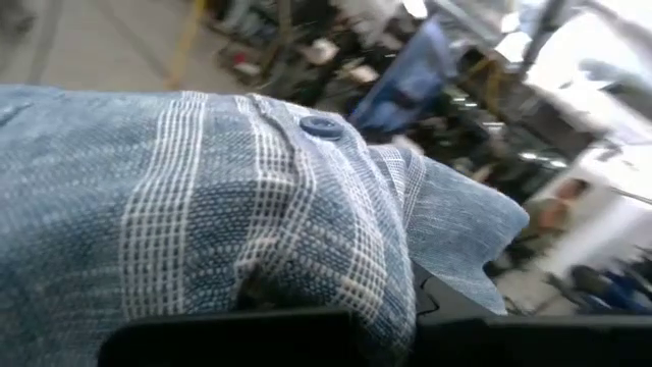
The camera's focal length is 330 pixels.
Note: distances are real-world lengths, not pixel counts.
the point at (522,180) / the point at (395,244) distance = 460.2 centimeters.
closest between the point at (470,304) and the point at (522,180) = The point at (470,304).
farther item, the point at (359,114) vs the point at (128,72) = The point at (128,72).
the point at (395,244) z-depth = 7.0 centimeters.
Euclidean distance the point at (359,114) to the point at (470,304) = 96.5 centimeters.
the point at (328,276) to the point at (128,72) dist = 359.9 centimeters.
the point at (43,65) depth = 234.2 centimeters.
